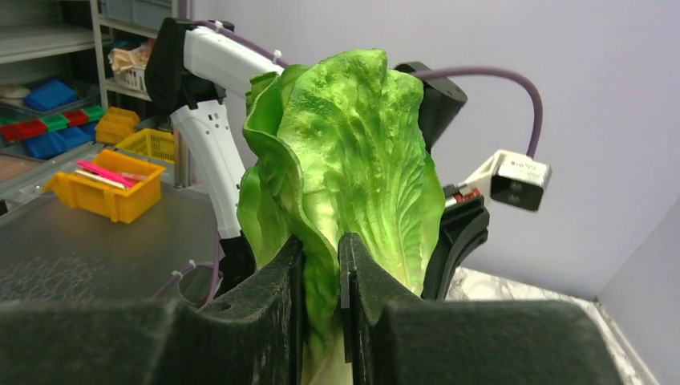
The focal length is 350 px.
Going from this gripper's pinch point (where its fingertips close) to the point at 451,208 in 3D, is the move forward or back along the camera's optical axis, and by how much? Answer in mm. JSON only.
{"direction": "forward", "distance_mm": 127}

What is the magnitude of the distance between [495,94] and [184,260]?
2.153 ft

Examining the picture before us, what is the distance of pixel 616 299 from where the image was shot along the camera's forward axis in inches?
31.08

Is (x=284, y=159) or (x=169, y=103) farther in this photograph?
(x=169, y=103)

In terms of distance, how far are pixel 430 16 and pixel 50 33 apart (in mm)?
2597

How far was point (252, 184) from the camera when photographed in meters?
0.15

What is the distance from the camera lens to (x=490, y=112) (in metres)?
0.68

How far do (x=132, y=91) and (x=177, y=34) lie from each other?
2202 mm

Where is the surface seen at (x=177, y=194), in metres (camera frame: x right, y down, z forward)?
(-0.378, -0.001, 0.793)

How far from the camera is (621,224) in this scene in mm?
751

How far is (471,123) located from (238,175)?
1.515ft

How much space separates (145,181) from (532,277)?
896mm

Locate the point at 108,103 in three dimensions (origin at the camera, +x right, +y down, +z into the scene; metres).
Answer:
(-1.595, -0.626, 2.344)

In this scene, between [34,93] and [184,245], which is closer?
[184,245]

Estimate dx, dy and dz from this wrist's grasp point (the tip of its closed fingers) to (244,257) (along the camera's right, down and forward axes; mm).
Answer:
(-136, 73, 356)

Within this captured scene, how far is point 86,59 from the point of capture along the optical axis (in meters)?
2.33

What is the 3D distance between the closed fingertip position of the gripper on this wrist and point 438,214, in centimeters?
6.0

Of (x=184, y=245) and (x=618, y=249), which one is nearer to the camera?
(x=184, y=245)

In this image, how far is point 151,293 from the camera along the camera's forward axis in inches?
21.77

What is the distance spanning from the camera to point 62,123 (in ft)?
6.90

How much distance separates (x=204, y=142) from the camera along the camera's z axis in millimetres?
480

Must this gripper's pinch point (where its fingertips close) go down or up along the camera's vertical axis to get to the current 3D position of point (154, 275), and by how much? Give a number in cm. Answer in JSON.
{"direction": "down", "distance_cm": 11.8}

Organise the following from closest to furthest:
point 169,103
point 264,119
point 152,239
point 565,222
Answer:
point 264,119
point 169,103
point 152,239
point 565,222

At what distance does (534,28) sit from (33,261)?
3.038 ft

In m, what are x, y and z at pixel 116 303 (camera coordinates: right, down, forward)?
(-0.022, 0.011, 0.034)

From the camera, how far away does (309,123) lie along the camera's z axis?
133mm

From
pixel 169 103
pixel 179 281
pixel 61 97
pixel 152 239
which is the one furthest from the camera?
pixel 61 97
